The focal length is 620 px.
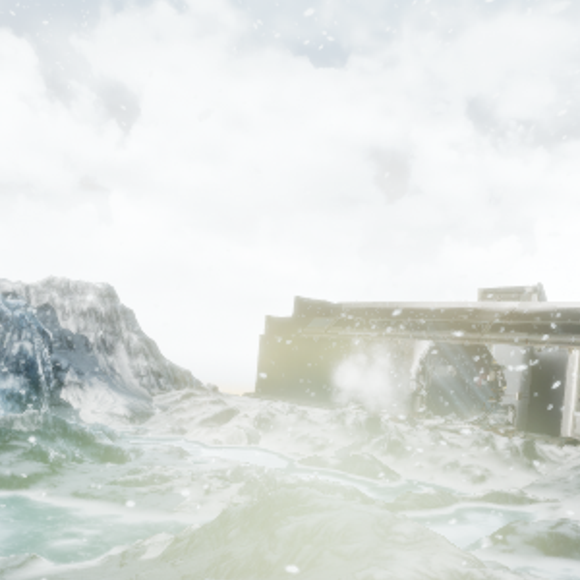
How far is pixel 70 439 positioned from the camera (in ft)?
46.9

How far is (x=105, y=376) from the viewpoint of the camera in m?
25.5

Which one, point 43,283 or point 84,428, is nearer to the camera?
point 84,428

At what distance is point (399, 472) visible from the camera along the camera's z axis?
16.1 metres

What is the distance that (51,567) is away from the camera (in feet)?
24.4

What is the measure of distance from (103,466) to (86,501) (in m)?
2.84

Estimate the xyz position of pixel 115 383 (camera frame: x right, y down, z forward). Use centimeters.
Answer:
(-733, 410, 2536)

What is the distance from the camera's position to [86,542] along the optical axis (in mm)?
8663

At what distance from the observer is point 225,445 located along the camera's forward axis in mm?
18638

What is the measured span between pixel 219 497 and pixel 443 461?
7.56m

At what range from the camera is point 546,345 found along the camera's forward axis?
19.7 meters

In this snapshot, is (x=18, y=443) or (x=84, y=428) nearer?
(x=18, y=443)

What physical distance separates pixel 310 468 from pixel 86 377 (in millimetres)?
12227

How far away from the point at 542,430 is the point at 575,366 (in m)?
2.21

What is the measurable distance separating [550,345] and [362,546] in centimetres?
1652

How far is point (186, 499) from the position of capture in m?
11.0

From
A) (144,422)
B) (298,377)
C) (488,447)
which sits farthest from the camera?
(298,377)

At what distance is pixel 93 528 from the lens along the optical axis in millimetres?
9391

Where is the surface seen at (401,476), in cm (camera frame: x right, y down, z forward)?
(290, 498, 1566)

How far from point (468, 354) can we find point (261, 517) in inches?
1055

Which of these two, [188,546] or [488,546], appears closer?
[188,546]

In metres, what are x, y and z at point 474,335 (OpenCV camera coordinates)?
(6.43, 1.79, 21.79)

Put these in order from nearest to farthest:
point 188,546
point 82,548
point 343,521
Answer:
point 343,521, point 188,546, point 82,548
